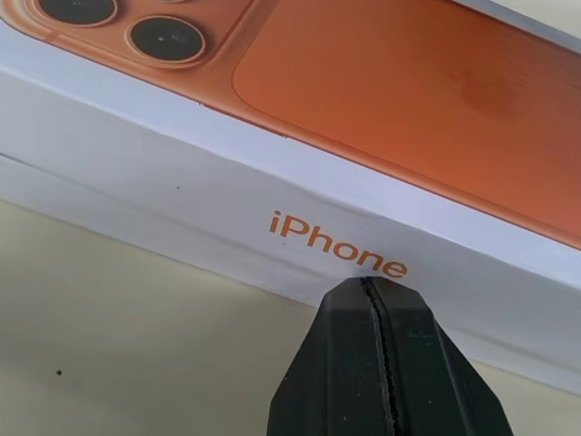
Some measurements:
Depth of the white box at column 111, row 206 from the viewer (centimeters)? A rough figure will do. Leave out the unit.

10

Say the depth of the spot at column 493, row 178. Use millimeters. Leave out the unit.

89

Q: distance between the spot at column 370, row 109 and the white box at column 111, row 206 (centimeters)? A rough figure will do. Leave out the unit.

6

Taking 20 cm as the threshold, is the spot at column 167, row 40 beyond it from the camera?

nope

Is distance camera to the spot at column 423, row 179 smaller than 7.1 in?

yep

